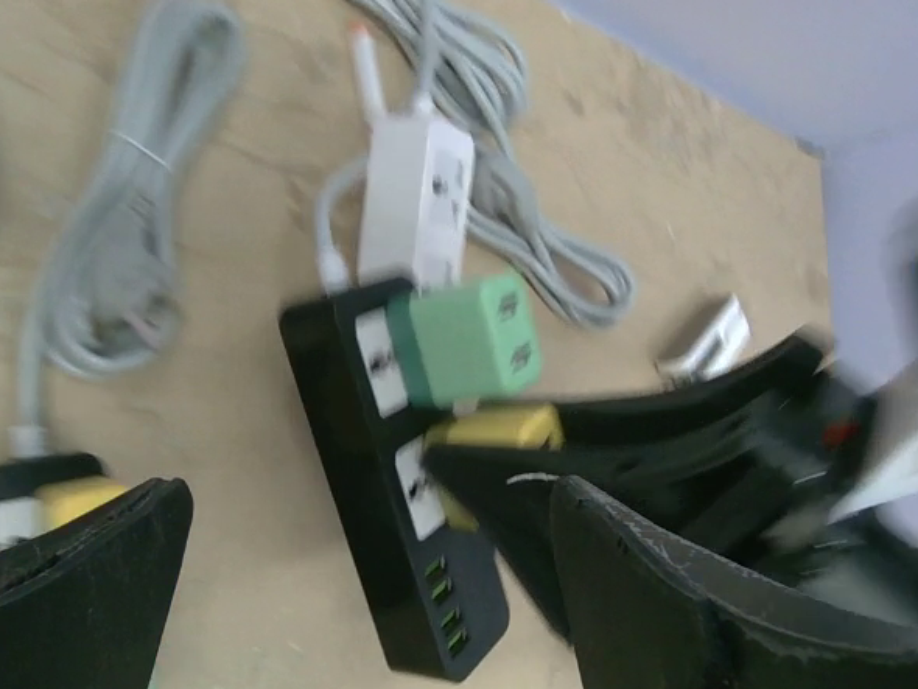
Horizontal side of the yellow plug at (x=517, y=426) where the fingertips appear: left
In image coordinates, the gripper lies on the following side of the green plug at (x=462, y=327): left.
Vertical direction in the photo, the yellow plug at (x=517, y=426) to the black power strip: down.
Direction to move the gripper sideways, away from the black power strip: left.
